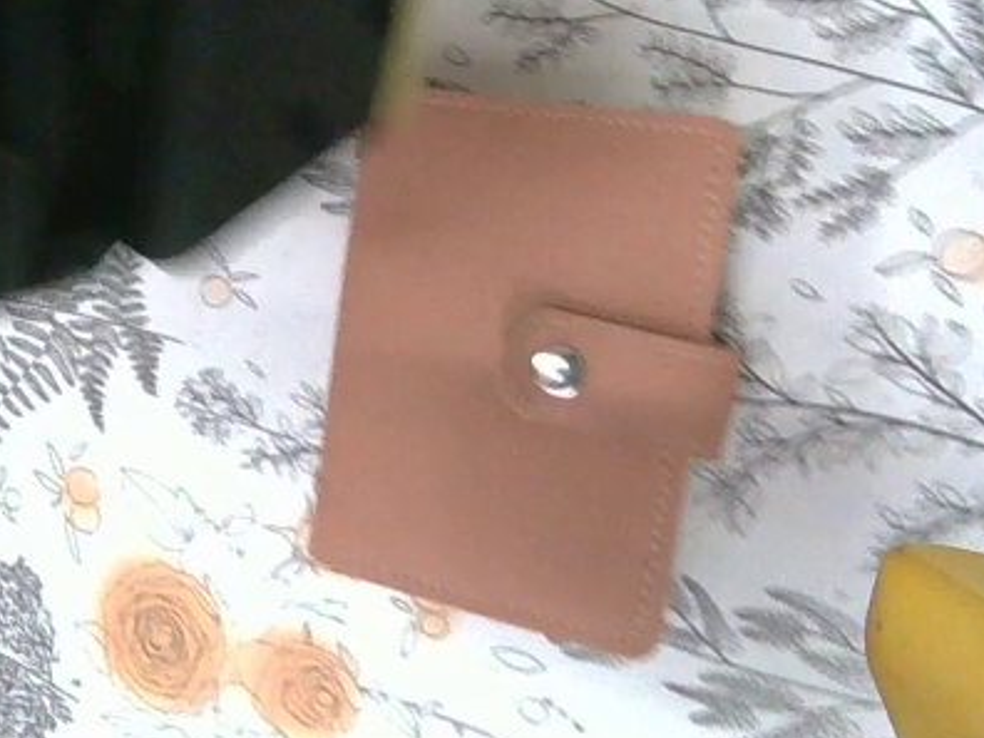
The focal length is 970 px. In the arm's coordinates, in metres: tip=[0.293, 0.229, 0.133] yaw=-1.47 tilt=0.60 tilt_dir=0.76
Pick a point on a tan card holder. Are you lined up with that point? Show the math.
Tan card holder: at (533, 383)
Where the gripper would land if lowered vertically: (591, 428)
Error right in the picture ≈ -0.011 m
Error up in the picture ≈ 0.008 m
Picture right, in the arm's axes = (cos(yaw), sin(yaw)) = (cos(-1.47), sin(-1.47)) = (0.101, -0.995)
Picture up, in the arm's axes = (-sin(yaw), cos(yaw)) = (0.995, 0.101)
Move = error right × picture right + error up × picture up = -0.011 × (0.101, -0.995) + 0.008 × (0.995, 0.101) = (0.007, 0.012) m
New position = tip + move = (0.293, 0.229) + (0.007, 0.012) = (0.300, 0.241) m
Length of the move = √(0.007² + 0.012²) = 0.014 m
Lined up (within 0.02 m)? 0.014 < 0.02, so yes
